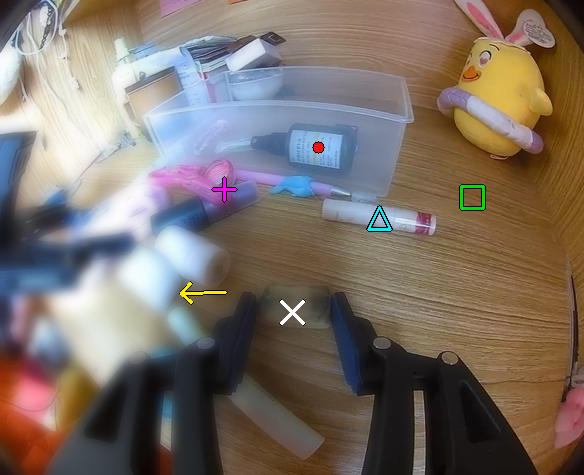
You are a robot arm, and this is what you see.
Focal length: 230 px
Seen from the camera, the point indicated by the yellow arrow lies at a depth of 0.141 m.
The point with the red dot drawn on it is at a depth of 0.167 m.
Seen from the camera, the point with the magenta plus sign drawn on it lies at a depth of 0.166 m.
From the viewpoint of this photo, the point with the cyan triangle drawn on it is 0.152 m away.
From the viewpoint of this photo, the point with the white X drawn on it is 0.115 m away.
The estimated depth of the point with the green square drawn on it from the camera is 0.172 m.
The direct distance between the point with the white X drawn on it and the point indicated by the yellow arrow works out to 0.079 m.
